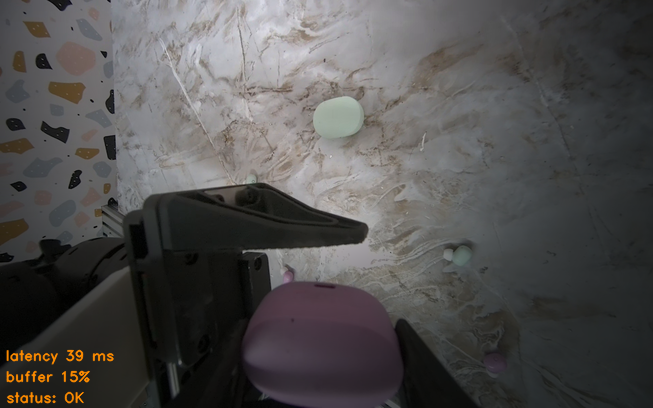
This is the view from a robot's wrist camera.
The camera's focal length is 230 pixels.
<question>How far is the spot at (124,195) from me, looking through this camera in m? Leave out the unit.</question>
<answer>0.534</answer>
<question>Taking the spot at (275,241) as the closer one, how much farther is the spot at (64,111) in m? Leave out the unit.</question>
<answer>0.386</answer>
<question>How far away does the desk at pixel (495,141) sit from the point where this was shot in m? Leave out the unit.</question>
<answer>0.225</answer>
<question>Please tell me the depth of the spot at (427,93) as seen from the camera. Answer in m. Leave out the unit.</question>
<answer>0.243</answer>
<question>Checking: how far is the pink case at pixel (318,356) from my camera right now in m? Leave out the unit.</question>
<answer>0.078</answer>
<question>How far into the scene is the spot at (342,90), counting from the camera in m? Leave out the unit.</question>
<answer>0.280</answer>
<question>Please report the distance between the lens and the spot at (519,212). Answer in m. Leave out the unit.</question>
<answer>0.226</answer>
